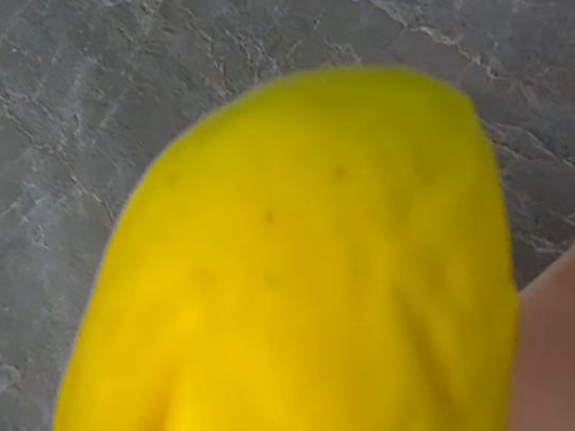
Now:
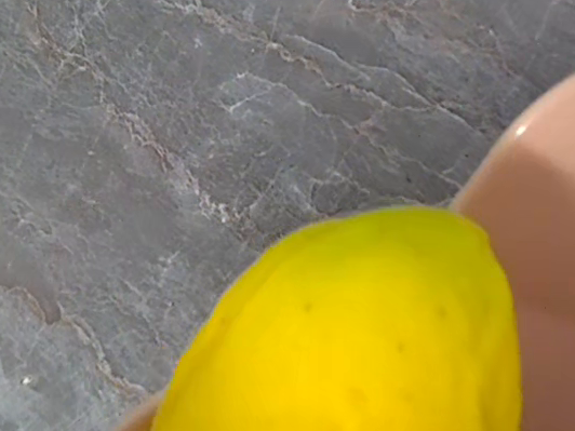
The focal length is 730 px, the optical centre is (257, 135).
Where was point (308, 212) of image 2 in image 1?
hidden
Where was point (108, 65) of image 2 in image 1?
hidden
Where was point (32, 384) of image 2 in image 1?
hidden
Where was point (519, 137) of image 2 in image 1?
out of view
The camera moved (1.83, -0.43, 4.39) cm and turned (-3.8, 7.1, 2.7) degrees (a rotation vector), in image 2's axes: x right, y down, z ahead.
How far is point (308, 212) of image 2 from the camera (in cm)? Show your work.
Same point in image 1: hidden, so can't triangulate
Estimated depth ≈ 18.1 cm
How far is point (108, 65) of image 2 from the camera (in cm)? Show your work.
Same point in image 1: hidden, so can't triangulate
Estimated depth ≈ 20.3 cm
